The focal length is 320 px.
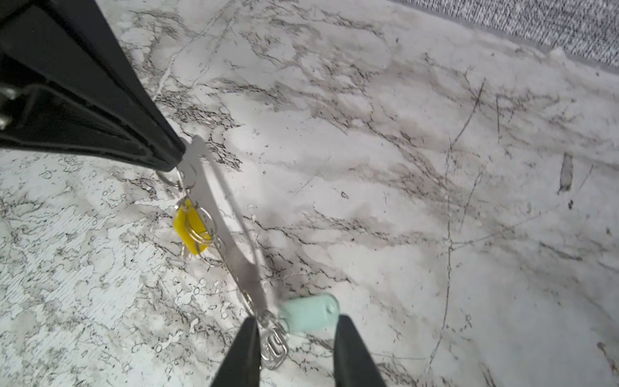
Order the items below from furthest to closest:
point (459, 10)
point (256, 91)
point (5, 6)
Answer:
point (459, 10) → point (256, 91) → point (5, 6)

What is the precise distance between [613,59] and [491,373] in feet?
1.215

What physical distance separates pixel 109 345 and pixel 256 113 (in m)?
0.246

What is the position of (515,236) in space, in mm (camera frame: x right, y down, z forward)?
(176, 32, 290)

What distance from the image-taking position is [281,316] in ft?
0.910

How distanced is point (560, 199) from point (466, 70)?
0.535 feet

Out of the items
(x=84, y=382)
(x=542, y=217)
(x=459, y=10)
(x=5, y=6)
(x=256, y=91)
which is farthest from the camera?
(x=459, y=10)

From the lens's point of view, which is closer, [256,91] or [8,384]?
[8,384]

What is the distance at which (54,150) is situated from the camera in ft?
0.453

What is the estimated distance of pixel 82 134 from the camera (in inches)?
5.55

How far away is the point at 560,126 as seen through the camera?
332 mm

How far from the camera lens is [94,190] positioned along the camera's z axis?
13.50 inches

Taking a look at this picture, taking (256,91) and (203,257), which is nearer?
(203,257)

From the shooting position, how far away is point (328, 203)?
31.6 centimetres

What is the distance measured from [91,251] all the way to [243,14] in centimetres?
35.3

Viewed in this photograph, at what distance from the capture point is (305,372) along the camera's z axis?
26.0 centimetres

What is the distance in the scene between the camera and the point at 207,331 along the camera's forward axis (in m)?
0.277

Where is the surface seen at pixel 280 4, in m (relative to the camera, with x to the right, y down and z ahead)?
(-0.045, -0.270, 0.458)

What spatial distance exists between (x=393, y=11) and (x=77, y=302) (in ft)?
1.574

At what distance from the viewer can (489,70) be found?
37.0 centimetres

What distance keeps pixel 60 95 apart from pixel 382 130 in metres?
0.290

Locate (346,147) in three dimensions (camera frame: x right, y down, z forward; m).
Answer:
(0.038, -0.047, 0.341)

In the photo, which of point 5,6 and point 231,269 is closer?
point 5,6
